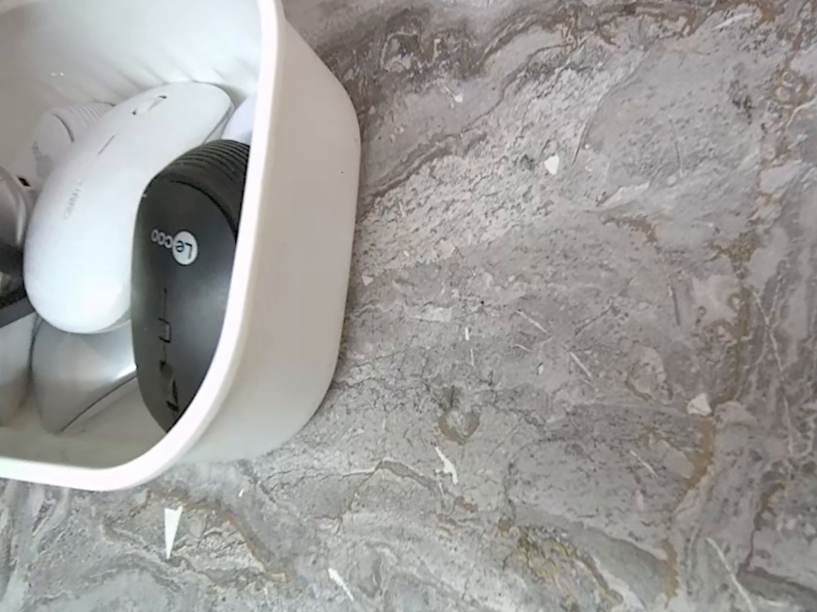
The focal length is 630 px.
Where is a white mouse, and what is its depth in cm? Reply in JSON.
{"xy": [81, 227], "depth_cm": 22.3}
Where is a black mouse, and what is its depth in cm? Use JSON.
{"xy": [187, 220], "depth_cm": 19.1}
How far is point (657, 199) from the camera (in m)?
0.194
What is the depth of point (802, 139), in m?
0.180
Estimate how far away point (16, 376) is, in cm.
28.3
